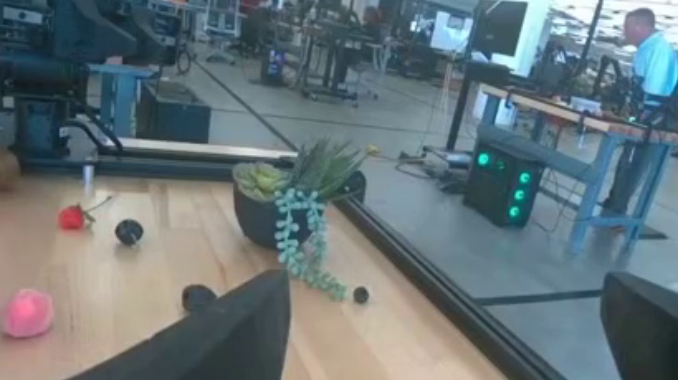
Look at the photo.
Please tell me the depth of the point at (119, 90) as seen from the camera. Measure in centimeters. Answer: 198.6 cm
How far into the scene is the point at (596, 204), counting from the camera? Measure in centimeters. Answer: 292.4 cm
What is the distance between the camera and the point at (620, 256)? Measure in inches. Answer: 115.8 in
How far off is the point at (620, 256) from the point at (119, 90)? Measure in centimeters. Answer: 267.7 cm
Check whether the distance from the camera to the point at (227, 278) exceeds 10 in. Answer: Yep
